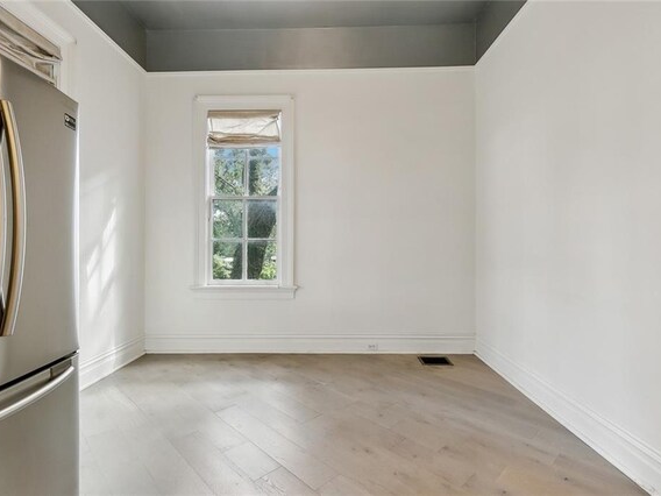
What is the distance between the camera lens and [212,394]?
2.15 m

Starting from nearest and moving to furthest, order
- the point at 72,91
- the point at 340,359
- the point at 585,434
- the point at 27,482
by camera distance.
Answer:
the point at 27,482, the point at 585,434, the point at 72,91, the point at 340,359

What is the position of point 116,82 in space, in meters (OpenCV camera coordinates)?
(-1.79, -1.39, 2.60)

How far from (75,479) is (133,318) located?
184 centimetres

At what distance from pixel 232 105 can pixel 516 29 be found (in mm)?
2425

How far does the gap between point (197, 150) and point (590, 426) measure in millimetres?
3504

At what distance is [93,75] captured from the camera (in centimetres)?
235

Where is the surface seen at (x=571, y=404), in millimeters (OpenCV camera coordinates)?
(1357, 881, 1807)

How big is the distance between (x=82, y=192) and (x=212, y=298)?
135cm

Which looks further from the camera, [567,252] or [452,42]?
[452,42]

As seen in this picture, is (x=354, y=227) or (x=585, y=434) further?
(x=354, y=227)

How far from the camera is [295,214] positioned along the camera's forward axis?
3000 millimetres

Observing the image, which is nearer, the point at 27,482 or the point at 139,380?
the point at 27,482

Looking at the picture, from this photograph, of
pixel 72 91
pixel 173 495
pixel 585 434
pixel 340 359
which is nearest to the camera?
pixel 173 495

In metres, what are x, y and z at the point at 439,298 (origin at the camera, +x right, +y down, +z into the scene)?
(1.02, 0.48, 3.00)

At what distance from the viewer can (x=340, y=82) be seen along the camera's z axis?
2996mm

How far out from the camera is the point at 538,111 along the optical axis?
212 cm

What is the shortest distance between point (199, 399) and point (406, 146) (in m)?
2.70

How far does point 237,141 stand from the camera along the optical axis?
118 inches

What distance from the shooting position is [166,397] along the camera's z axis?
210cm

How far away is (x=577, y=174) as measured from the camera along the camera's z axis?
179 cm

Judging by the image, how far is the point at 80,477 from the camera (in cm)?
137

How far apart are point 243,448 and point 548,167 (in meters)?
2.41
